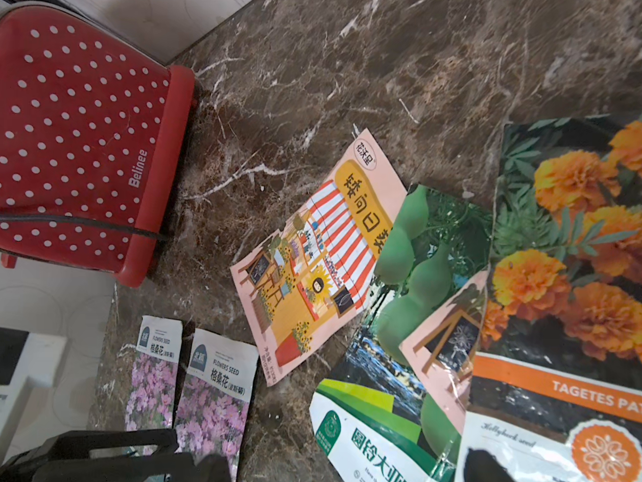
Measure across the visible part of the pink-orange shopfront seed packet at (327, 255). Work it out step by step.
Actual size ≈ 17.1 cm
Endpoints: (252, 333), (400, 181)
Size in pixels = √((400 - 252)² + (333 - 181)²) = 212 px
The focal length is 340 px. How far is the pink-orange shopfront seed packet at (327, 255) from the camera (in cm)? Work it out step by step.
Distance = focal length · actual size / size in pixels = 340 · 17.1 / 212 = 27.4 cm
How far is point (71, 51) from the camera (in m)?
0.35
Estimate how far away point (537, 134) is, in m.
0.16
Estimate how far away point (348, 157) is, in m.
0.27
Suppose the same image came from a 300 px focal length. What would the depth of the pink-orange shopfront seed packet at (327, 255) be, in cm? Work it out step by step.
Distance = focal length · actual size / size in pixels = 300 · 17.1 / 212 = 24.2 cm
